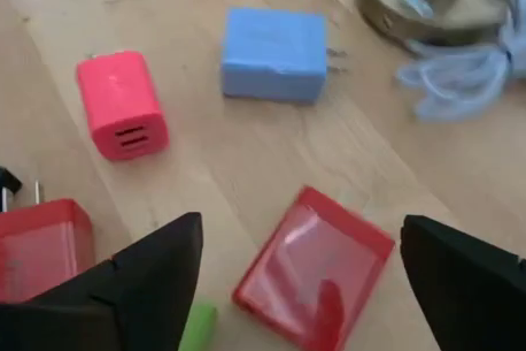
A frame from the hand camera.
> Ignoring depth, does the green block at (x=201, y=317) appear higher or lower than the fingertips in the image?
In the image, the green block at (x=201, y=317) appears lower than the fingertips.
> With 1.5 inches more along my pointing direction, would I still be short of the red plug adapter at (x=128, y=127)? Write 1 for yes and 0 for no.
1
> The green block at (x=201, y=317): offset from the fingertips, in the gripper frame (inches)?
Shift 1.3 inches left, 1.7 inches down and 0.4 inches forward.
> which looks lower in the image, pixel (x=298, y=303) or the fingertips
Pixel (x=298, y=303) is lower in the image.
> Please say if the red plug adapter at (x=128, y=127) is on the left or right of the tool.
Left, as far as I can tell.
